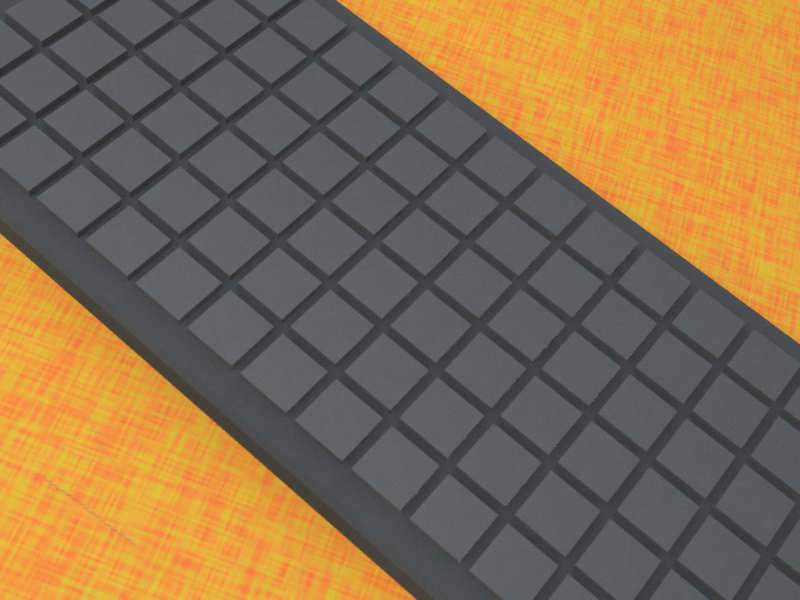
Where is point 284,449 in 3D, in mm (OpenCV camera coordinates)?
(-29, 38, 277)

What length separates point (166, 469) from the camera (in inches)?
11.18

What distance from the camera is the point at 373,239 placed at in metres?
0.31

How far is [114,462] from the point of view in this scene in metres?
0.28

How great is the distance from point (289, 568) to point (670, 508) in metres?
0.10

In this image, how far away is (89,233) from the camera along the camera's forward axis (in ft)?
0.98

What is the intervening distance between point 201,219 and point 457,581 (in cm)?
12.0

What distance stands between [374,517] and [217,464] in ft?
0.15

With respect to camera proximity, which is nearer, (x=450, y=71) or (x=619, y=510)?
(x=619, y=510)

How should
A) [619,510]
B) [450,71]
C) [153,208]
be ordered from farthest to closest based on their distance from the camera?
[450,71]
[153,208]
[619,510]

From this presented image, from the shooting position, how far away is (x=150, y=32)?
33.3 centimetres

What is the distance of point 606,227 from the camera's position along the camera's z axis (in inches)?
12.72

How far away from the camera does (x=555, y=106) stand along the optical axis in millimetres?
366

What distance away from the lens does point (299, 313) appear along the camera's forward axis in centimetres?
29.7

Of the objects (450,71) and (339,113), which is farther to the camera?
(450,71)

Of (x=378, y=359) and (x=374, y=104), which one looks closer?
(x=378, y=359)

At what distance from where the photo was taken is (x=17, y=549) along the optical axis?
268 millimetres

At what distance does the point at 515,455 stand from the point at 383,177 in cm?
9.3

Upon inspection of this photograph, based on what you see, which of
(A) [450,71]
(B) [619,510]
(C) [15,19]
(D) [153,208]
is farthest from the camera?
(A) [450,71]

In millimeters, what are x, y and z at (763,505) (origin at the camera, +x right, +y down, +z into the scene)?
(95, 54, 286)

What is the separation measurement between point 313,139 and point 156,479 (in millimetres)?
108

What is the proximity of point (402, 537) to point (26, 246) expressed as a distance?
129 mm

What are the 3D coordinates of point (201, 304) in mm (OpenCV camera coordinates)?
(-53, 1, 292)
